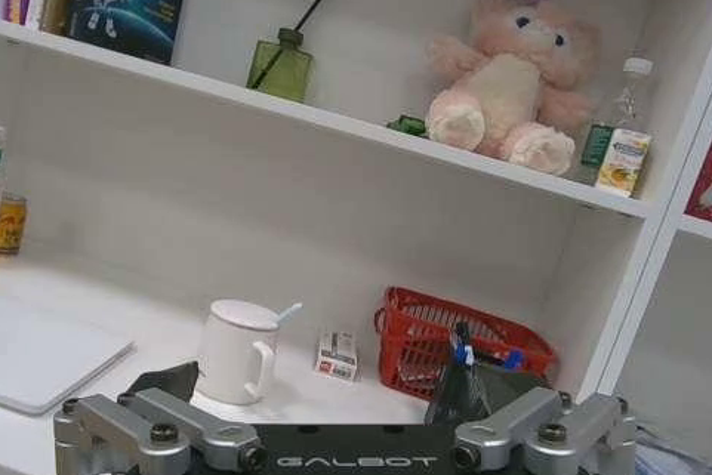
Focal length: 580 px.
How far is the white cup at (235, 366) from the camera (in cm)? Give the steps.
True size: about 11.1 cm
Edges: (232, 403), (242, 301)
Size in pixels = sqrt((242 - 232)^2 + (403 - 301)^2) = 102 px
Distance = focal length * true size / size in pixels = 580 * 11.1 / 102 = 63.1 cm
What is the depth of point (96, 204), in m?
0.982
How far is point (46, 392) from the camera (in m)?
0.528
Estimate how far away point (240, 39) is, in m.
0.915
